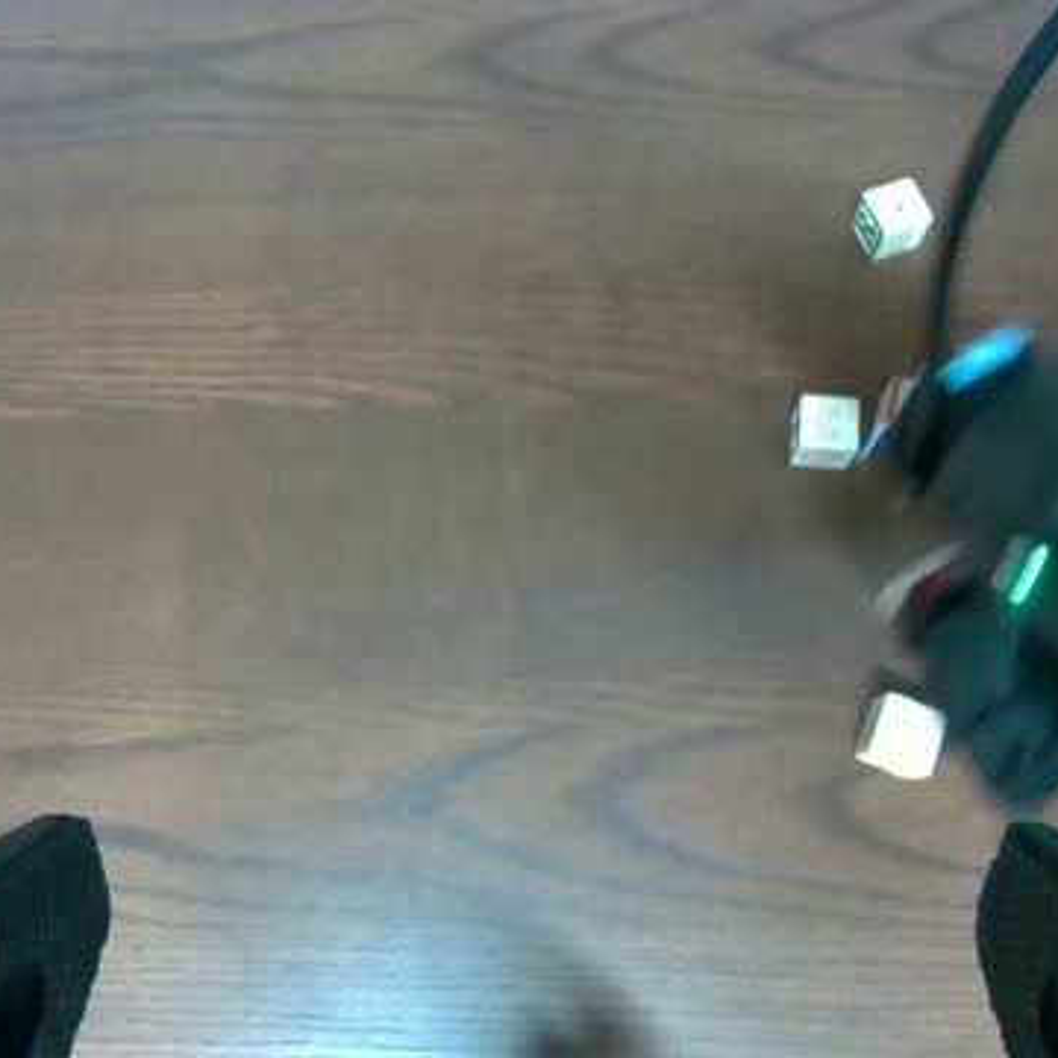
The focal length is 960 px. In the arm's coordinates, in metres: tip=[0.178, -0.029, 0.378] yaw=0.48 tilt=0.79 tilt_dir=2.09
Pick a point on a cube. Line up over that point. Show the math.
Cube: at (824, 427)
Going straight down, the gripper lands at: (558, 858)
Gap right in the picture ≈ 0.139 m
Gap up in the picture ≈ 0.212 m
Picture right, in the arm's axes = (cos(yaw), sin(yaw)) = (cos(0.48), sin(0.48)) = (0.887, 0.462)
Picture up, in the arm's axes = (-sin(yaw), cos(yaw)) = (-0.462, 0.887)
Move = gap right · picture right + gap up · picture up = 0.139 · (0.887, 0.462) + 0.212 · (-0.462, 0.887) = (0.025, 0.252) m
New position = tip + move = (0.178, -0.029) + (0.025, 0.252) = (0.203, 0.223) m
Distance to move = √(0.025² + 0.252²) = 0.253 m
Lined up before the move (within 0.02 m)? 0.253 ≥ 0.02, so no
